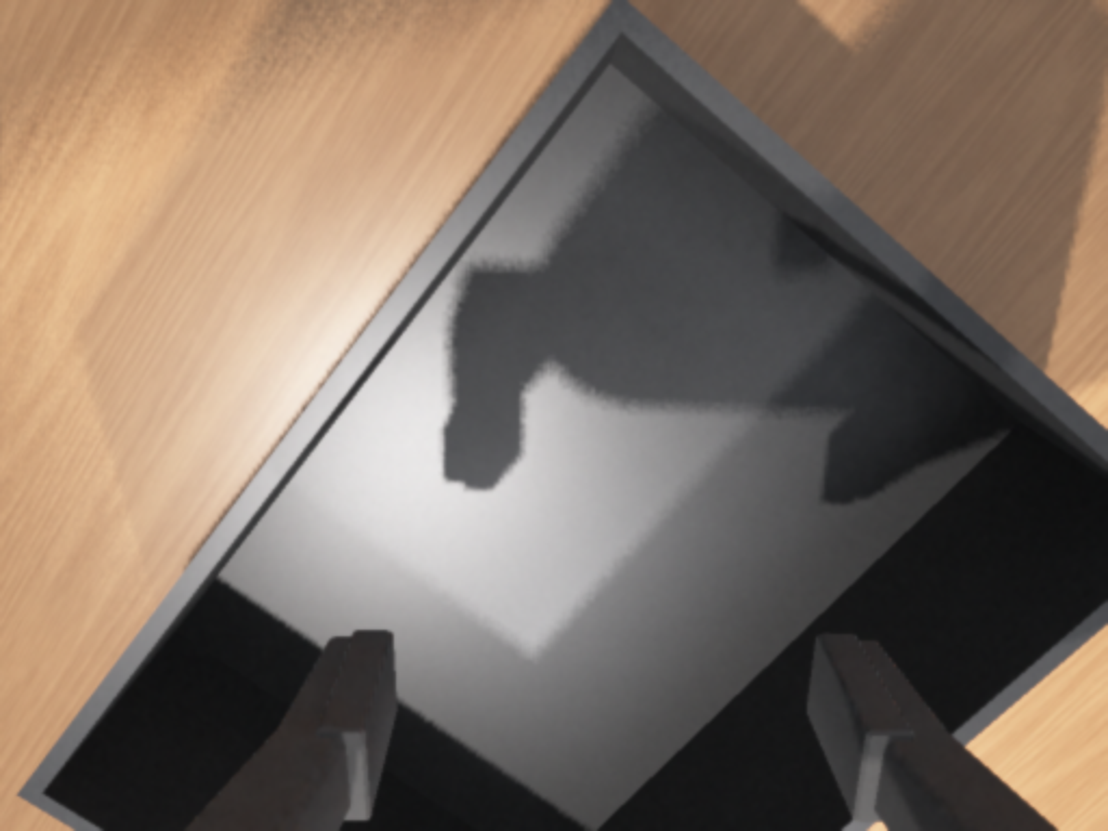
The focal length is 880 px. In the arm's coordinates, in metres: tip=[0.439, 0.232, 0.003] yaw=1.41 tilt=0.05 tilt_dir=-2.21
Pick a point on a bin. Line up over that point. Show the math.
Bin: pixel (626, 498)
Spot straight below the gripper: (598, 535)
Offset right in the picture: about 0.006 m
Offset up in the picture: about 0.009 m
Picture right, in the arm's axes = (cos(yaw), sin(yaw)) = (cos(1.41), sin(1.41)) = (0.160, 0.987)
Picture up, in the arm's axes = (-sin(yaw), cos(yaw)) = (-0.987, 0.160)
Move = offset right * picture right + offset up * picture up = 0.006 * (0.160, 0.987) + 0.009 * (-0.987, 0.160) = (-0.008, 0.007) m
Goal = tip + move = (0.439, 0.232) + (-0.008, 0.007) = (0.431, 0.239) m
Distance to move = sqrt((-0.008)^2 + 0.007^2) = 0.011 m
Lined up before the move (within 0.02 m)? 0.011 < 0.02, so yes
